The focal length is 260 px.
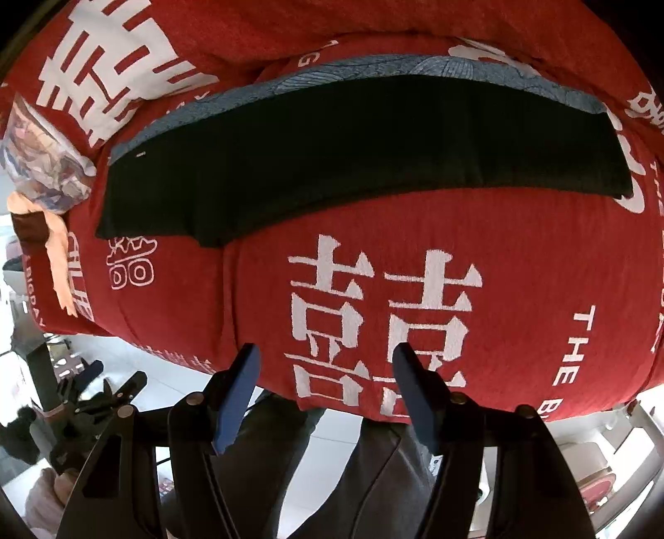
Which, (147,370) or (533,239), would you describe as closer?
(533,239)

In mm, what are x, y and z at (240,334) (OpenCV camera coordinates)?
(-114, 70, 323)

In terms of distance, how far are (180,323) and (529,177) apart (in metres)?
0.50

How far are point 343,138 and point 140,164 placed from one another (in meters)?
0.33

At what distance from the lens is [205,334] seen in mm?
343

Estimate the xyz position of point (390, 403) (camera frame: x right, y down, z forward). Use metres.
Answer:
(0.078, 0.146, 0.277)

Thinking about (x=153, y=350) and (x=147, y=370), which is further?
(x=147, y=370)

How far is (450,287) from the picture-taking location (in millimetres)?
228

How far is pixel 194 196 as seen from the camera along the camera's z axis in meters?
0.29

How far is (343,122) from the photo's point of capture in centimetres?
22.5

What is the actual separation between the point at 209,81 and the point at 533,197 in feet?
1.55

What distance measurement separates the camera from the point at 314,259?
265mm

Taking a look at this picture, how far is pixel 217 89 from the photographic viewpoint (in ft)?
0.95

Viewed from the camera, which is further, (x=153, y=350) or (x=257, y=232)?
(x=153, y=350)

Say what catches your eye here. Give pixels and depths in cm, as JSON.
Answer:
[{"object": "pants", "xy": [357, 154], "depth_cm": 22.5}]

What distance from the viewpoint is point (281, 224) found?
27.2 centimetres

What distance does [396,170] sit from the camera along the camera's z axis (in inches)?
8.67

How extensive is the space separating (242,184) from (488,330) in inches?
12.34
